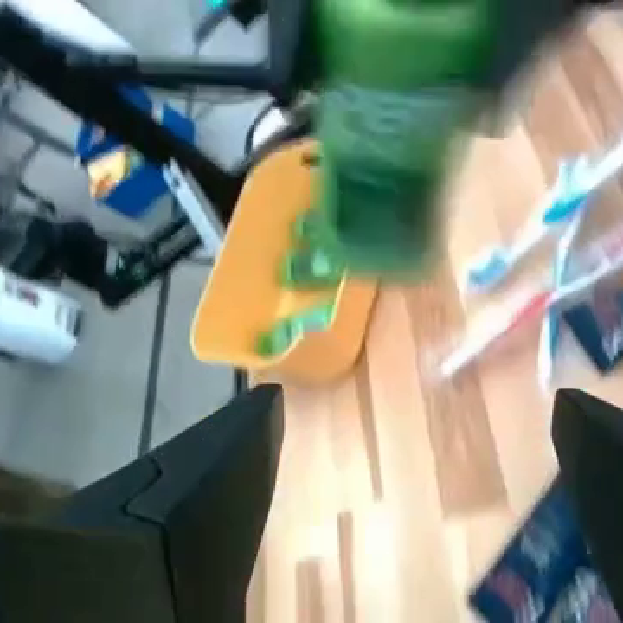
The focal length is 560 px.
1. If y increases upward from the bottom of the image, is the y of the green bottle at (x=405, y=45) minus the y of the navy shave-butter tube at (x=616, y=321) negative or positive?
positive
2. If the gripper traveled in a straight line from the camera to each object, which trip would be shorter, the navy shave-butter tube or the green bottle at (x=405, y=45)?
the green bottle
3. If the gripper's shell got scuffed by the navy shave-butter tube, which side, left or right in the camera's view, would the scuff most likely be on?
right
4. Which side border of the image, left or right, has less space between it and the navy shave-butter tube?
right
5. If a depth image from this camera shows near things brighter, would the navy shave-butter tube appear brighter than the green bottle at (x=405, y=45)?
no
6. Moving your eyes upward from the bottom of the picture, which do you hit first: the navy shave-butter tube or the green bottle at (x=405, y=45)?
the navy shave-butter tube
